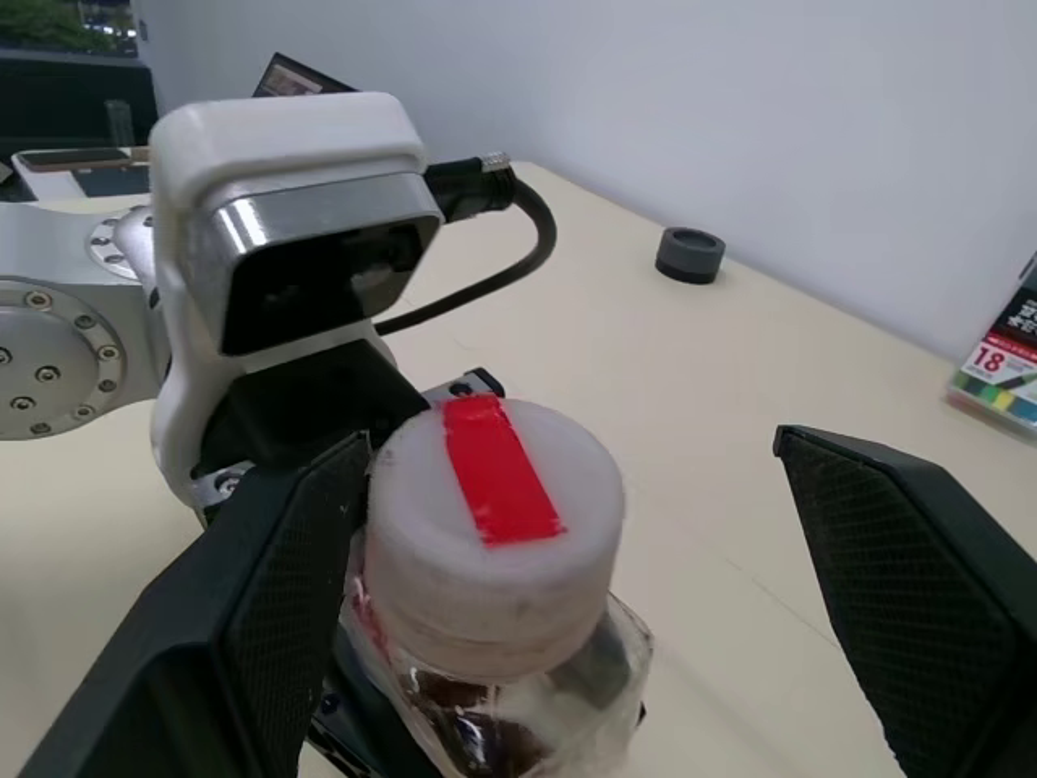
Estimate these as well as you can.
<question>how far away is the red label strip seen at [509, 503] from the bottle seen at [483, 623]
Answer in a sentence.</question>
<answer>I get 17 mm.</answer>
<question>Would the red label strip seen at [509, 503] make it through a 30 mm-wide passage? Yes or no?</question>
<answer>Yes</answer>
